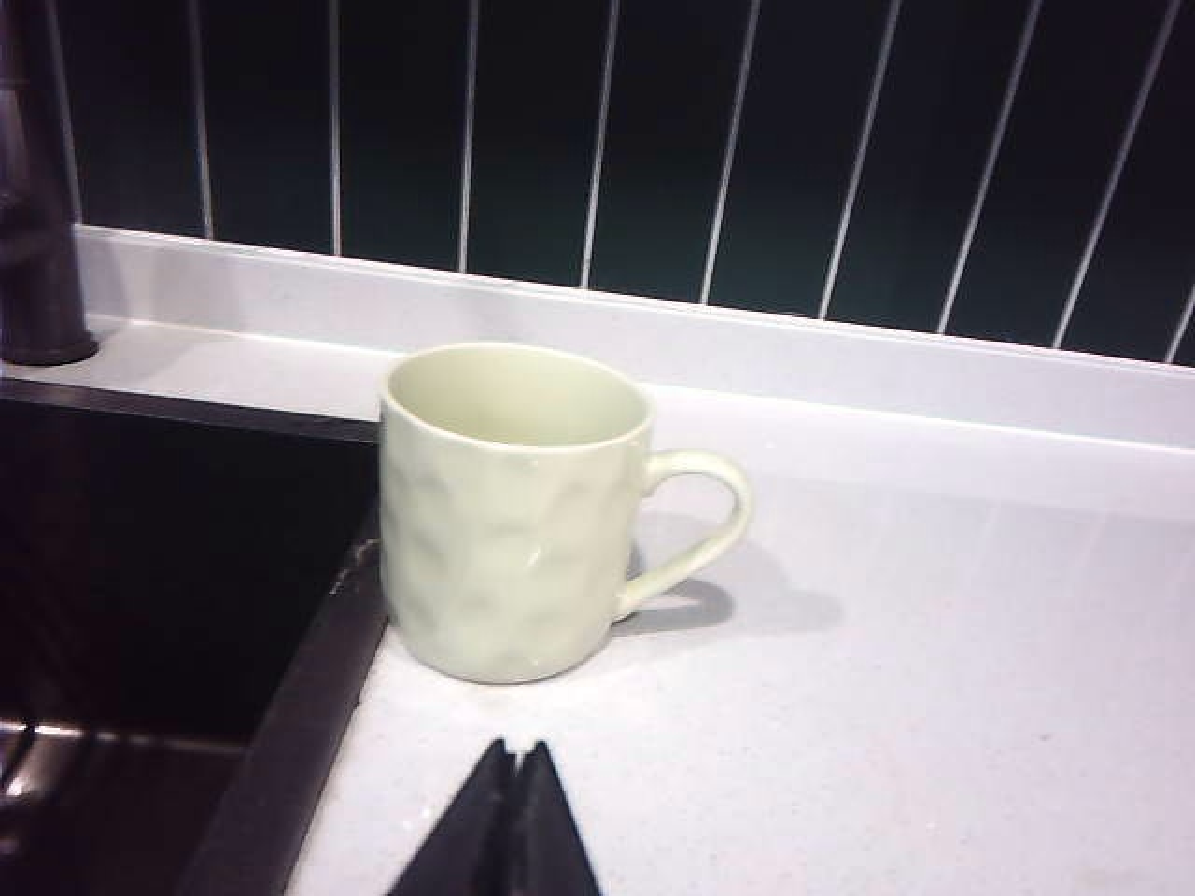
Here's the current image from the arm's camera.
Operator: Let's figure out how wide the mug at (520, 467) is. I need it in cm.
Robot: roughly 12 cm
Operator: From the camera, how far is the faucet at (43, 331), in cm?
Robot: Around 46 cm.
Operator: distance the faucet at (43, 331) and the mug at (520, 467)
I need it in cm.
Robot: approx 36 cm
